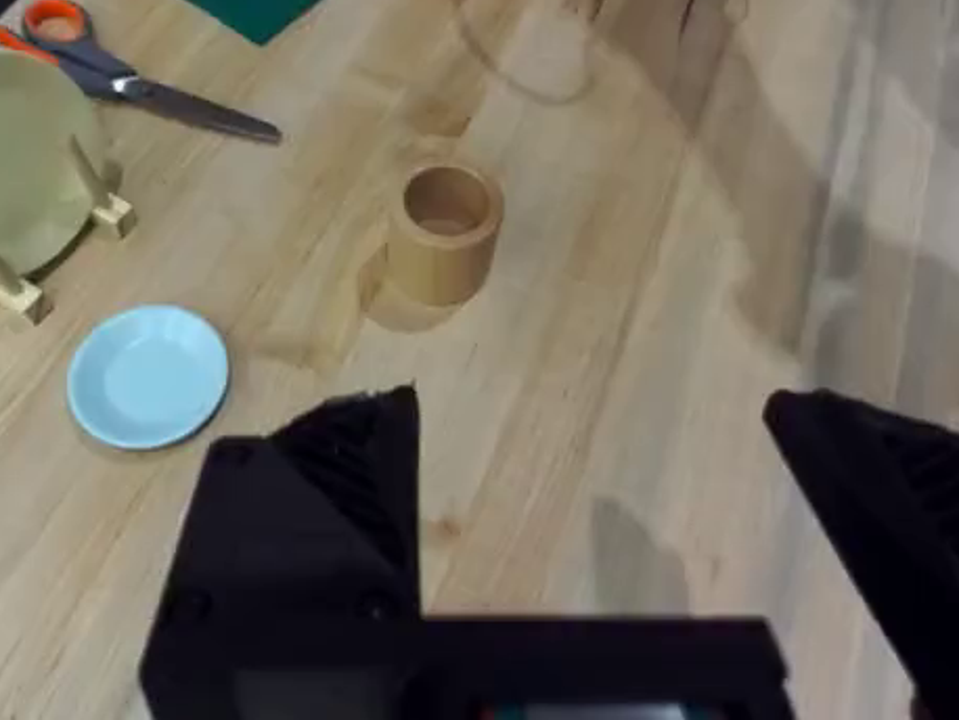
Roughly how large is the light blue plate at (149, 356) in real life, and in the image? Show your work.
True size ≈ 7.8 cm
Opposite edges: (70, 377), (227, 377)
Size in the image = 227 - 70 = 157 px
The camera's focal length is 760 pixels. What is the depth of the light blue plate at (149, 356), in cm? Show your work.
Depth = focal length × true size / size in the image = 760 × 7.8 / 157 = 37.8 cm
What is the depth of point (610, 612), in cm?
35.7
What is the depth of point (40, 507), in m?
0.363
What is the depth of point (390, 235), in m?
0.396
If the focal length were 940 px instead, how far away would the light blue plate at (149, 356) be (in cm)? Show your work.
Depth = focal length × true size / size in the image = 940 × 7.8 / 157 = 46.7 cm
